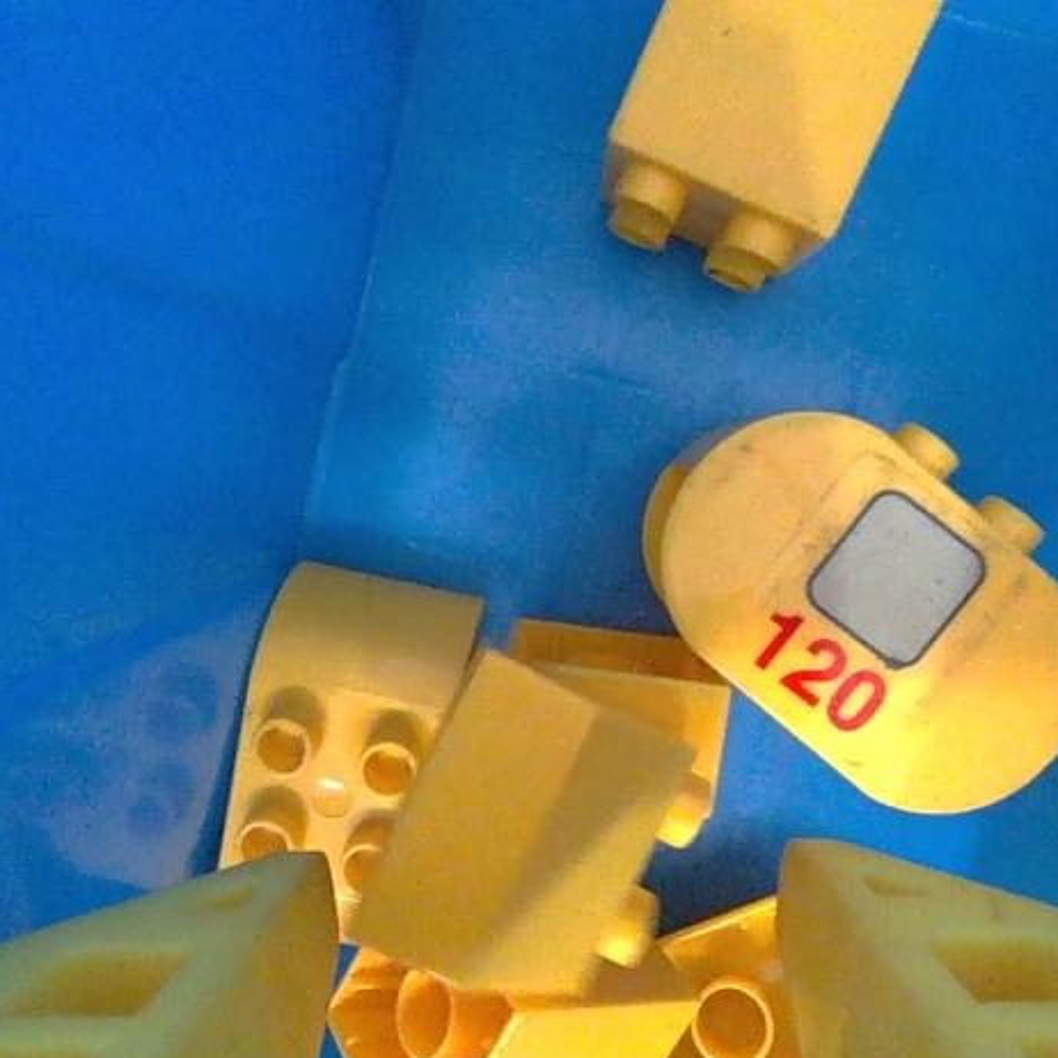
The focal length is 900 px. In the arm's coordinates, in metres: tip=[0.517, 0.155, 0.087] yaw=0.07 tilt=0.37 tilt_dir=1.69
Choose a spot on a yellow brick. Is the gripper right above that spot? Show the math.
Yellow brick: pixel (502, 887)
Spot straight below the gripper: (558, 880)
Error right in the image ≈ -0.006 m
Error up in the image ≈ -0.001 m
Image right, in the arm's axes = (cos(yaw), sin(yaw)) = (cos(0.07), sin(0.07)) = (0.998, 0.070)
Image up, in the arm's axes = (-sin(yaw), cos(yaw)) = (-0.070, 0.998)
Move = error right × image right + error up × image up = -0.006 × (0.998, 0.070) + (-0.001) × (-0.070, 0.998) = (-0.006, -0.001) m
New position = tip + move = (0.517, 0.155) + (-0.006, -0.001) = (0.511, 0.154) m
Length of the move = √((-0.006)² + (-0.001)²) = 0.006 m
Lined up (within 0.02 m)? 0.006 < 0.02, so yes
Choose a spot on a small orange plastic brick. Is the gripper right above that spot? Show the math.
Small orange plastic brick: pixel (365, 653)
Spot straight below the gripper: (558, 880)
Error right in the image ≈ -0.029 m
Error up in the image ≈ 0.017 m
Image right, in the arm's axes = (cos(yaw), sin(yaw)) = (cos(0.07), sin(0.07)) = (0.998, 0.070)
Image up, in the arm's axes = (-sin(yaw), cos(yaw)) = (-0.070, 0.998)
Move = error right × image right + error up × image up = -0.029 × (0.998, 0.070) + 0.017 × (-0.070, 0.998) = (-0.030, 0.015) m
New position = tip + move = (0.517, 0.155) + (-0.030, 0.015) = (0.487, 0.170) m
Length of the move = √((-0.030)² + 0.015²) = 0.034 m
Lined up (within 0.02 m)? 0.034 ≥ 0.02, so no
